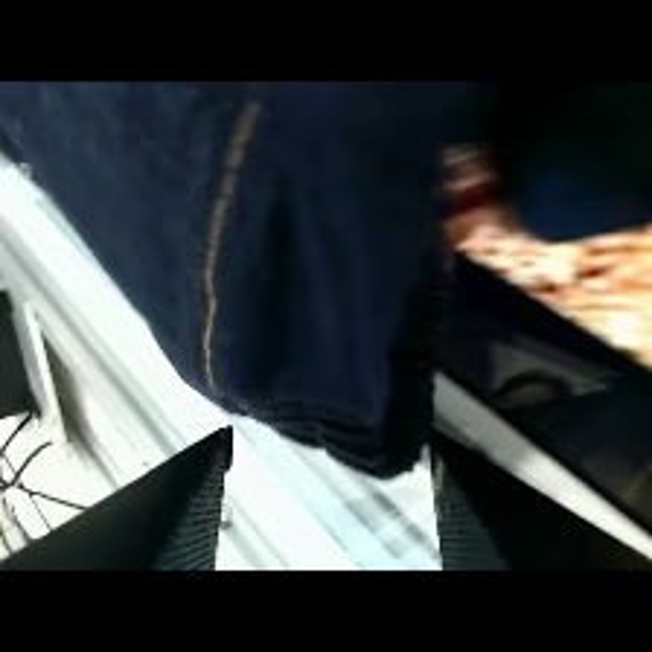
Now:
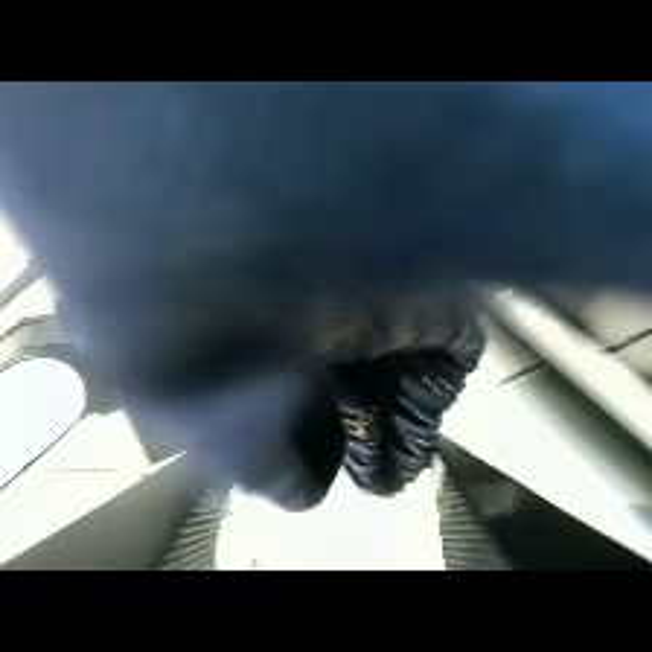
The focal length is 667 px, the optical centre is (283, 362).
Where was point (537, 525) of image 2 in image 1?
on the gripper
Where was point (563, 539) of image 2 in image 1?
on the gripper
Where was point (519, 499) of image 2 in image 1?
on the gripper
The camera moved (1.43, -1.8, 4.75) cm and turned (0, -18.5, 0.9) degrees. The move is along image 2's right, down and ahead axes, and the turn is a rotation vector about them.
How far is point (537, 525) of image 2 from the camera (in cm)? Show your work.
Match in image 1: it moves with the camera, so can't triangulate
Depth by eye ≈ 12.1 cm
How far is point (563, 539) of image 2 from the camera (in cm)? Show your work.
Match in image 1: it moves with the camera, so can't triangulate
Depth by eye ≈ 11.5 cm
